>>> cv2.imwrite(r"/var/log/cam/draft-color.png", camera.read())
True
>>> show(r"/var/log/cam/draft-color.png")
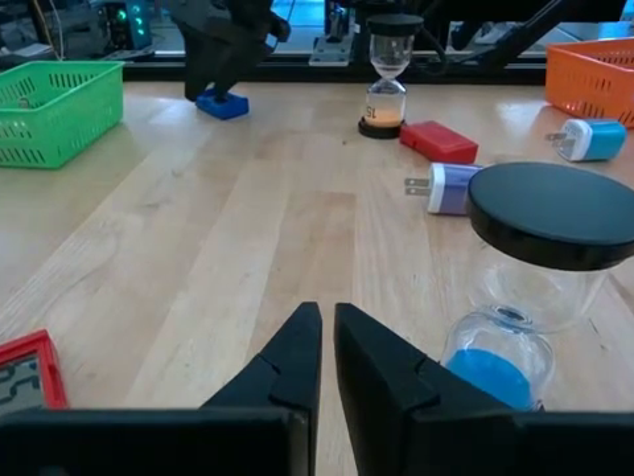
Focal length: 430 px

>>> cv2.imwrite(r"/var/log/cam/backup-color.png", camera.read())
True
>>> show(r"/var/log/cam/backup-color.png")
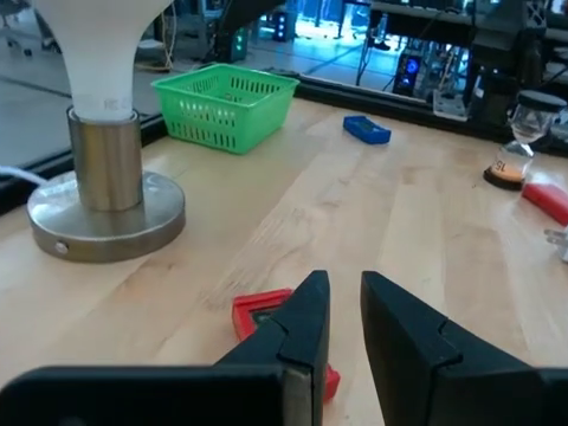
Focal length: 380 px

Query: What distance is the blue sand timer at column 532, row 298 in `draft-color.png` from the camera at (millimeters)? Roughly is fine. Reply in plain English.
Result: The distance between the lens and the blue sand timer at column 532, row 298 in `draft-color.png` is 134 millimeters.
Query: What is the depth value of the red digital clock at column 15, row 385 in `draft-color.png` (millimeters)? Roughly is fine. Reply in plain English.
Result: The distance between the lens and the red digital clock at column 15, row 385 in `draft-color.png` is 167 millimeters.
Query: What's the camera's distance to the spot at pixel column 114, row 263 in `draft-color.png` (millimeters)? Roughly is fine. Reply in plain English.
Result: Looking through the camera, the spot at pixel column 114, row 263 in `draft-color.png` is about 251 millimeters away.
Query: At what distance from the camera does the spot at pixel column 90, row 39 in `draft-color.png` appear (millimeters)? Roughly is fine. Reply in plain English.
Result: From where the picture was taken, the spot at pixel column 90, row 39 in `draft-color.png` is about 3377 millimeters away.
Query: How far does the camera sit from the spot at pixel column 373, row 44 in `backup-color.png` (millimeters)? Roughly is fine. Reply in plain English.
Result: The spot at pixel column 373, row 44 in `backup-color.png` has a depth from the camera of 1065 millimeters.
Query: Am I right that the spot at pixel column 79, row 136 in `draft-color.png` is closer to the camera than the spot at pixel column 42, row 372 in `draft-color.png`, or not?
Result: No.
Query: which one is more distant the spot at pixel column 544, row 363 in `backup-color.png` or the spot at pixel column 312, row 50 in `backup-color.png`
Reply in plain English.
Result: Between the spot at pixel column 312, row 50 in `backup-color.png` and the spot at pixel column 544, row 363 in `backup-color.png`, the one that lies farther from the camera is the spot at pixel column 312, row 50 in `backup-color.png`.
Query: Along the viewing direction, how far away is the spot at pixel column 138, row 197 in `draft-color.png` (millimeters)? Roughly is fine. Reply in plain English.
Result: Along the camera's viewing axis, the spot at pixel column 138, row 197 in `draft-color.png` is 316 millimeters out.
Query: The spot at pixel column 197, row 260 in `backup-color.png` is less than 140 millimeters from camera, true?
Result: No.
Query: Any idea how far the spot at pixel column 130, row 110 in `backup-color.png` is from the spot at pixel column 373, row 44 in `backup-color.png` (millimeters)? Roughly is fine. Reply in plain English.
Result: The spot at pixel column 373, row 44 in `backup-color.png` lies at a distance from the spot at pixel column 130, row 110 in `backup-color.png` of about 984 millimeters.
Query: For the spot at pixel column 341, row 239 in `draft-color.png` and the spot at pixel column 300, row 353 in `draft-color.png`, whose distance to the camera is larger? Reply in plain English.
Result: Between the spot at pixel column 341, row 239 in `draft-color.png` and the spot at pixel column 300, row 353 in `draft-color.png`, the one lying at greater depth is the spot at pixel column 341, row 239 in `draft-color.png`.
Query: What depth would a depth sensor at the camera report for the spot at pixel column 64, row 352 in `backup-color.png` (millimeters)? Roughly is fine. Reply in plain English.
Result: The camera sees the spot at pixel column 64, row 352 in `backup-color.png` at a depth of 186 millimeters.
